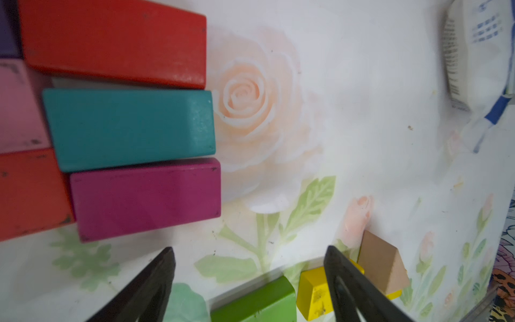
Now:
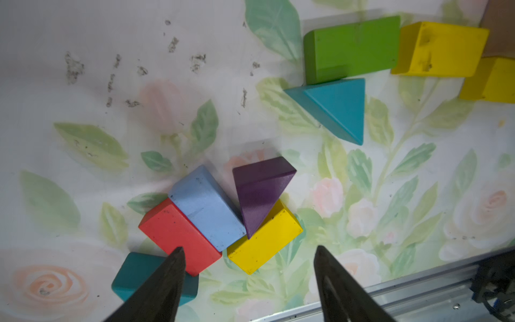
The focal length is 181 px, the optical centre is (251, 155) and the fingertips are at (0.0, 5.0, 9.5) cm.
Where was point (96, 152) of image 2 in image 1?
out of view
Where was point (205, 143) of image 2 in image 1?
out of view
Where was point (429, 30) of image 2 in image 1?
[319, 291]
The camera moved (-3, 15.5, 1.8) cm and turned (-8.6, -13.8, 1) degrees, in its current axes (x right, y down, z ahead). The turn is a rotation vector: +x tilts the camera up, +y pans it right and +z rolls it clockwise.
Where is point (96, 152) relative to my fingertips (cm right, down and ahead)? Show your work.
Match in image 1: out of view, so can't triangulate
Estimated depth ≈ 12.0 cm
Right of the camera = (x - centre x) × depth / focal length = (96 - 251) × 12.0 / 181 = -10.3 cm
Down from the camera = (y - centre y) × depth / focal length = (152 - 155) × 12.0 / 181 = -0.2 cm
Offset = (right, down, depth) - fingertips = (-10.3, -0.2, 12.0) - (0.0, 5.0, 9.5) = (-10.3, -5.2, 2.5) cm
Between the fingers? no
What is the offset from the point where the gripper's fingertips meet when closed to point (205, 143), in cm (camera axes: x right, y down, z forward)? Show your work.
Match in image 1: out of view, so can't triangulate
Estimated depth ≈ 13.1 cm
Right of the camera = (x - centre x) × depth / focal length = (205 - 251) × 13.1 / 181 = -3.3 cm
Down from the camera = (y - centre y) × depth / focal length = (143 - 155) × 13.1 / 181 = -0.9 cm
Offset = (right, down, depth) - fingertips = (-3.3, -0.9, 13.1) - (0.0, 5.0, 9.5) = (-3.3, -5.9, 3.6) cm
Between the fingers? no
